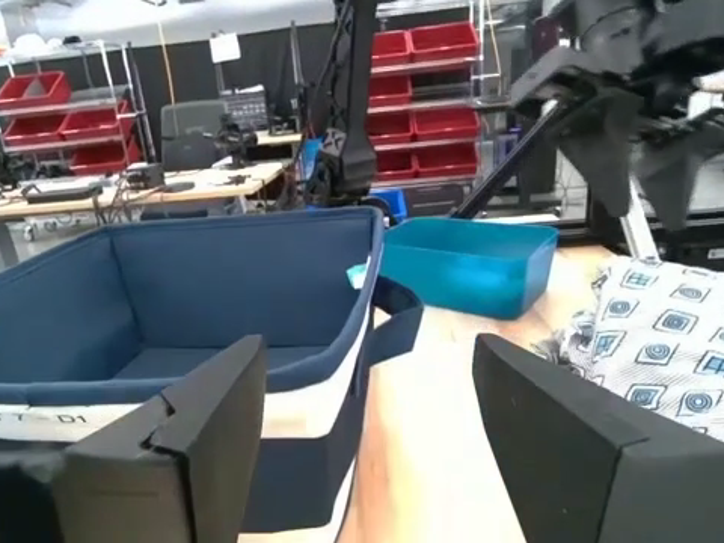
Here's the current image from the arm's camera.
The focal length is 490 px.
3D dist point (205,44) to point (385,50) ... 1.51 m
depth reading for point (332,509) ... 0.24 m
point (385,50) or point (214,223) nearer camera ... point (214,223)
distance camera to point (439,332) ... 0.49 m
